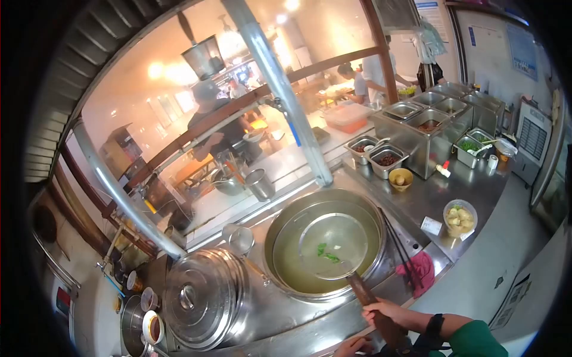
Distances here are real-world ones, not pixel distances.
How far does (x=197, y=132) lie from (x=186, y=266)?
0.679 metres

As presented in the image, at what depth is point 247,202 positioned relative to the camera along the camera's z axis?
1128mm

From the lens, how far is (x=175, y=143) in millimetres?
722

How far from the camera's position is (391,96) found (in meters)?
1.096

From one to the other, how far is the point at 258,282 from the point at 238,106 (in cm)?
79.1

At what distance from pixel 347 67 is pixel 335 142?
1.783m

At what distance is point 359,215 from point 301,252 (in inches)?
11.54

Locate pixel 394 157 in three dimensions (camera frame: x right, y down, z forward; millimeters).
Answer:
(473, -144, 839)

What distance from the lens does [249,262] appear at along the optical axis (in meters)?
0.769

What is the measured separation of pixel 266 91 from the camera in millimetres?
779

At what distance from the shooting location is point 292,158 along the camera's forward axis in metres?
1.522

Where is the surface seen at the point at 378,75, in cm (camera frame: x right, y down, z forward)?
(78.7, -113.3, 150.5)

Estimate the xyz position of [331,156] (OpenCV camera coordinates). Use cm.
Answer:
(18.8, -18.3, 113.1)

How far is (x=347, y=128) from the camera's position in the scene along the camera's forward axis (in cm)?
119.5

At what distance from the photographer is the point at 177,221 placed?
102.4 centimetres

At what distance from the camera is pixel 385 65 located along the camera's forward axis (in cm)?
97.7

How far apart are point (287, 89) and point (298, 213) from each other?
569 mm

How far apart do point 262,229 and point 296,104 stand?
636 mm
